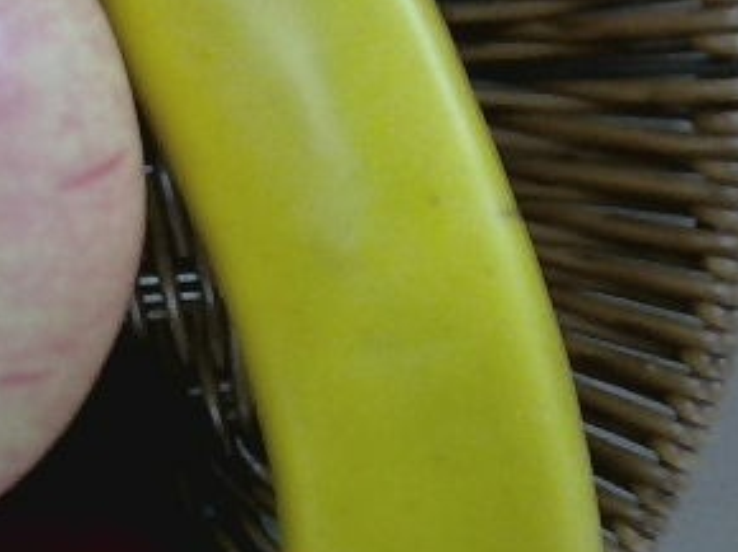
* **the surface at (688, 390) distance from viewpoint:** 15.2 centimeters
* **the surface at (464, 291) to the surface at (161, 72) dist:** 3.8 centimeters
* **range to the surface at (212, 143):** 11.9 centimeters
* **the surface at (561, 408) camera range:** 12.5 centimeters
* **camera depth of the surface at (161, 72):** 11.8 centimeters
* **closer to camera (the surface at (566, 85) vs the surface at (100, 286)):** the surface at (100, 286)
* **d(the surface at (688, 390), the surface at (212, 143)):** 7.0 centimeters
